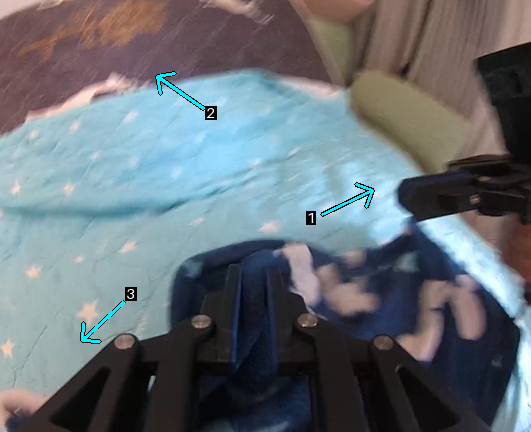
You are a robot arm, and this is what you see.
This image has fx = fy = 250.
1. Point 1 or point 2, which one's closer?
Point 1.
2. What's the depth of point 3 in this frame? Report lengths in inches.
~6.4 in.
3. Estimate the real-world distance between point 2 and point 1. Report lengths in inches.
~20.6 in.
